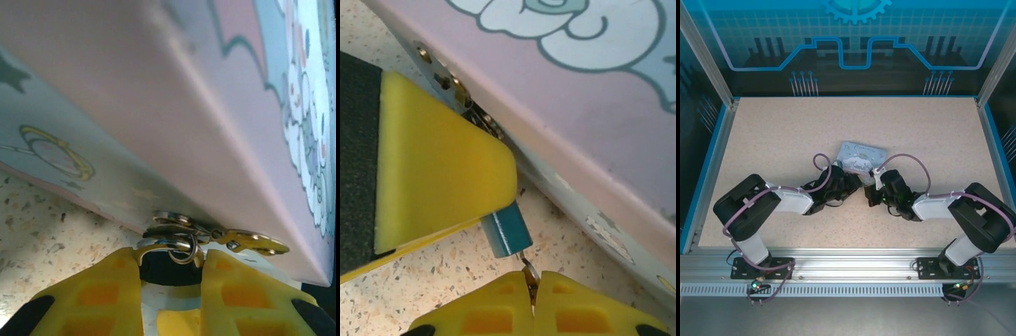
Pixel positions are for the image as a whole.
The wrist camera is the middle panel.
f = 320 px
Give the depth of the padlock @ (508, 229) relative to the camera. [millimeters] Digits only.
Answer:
83
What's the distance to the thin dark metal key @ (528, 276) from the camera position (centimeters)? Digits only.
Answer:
8.7
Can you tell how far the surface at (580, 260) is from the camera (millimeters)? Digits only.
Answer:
122
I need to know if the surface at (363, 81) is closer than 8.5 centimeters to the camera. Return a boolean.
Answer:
true
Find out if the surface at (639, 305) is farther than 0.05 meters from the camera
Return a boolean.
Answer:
true
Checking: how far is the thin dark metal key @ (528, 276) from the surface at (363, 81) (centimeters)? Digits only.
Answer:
6.2
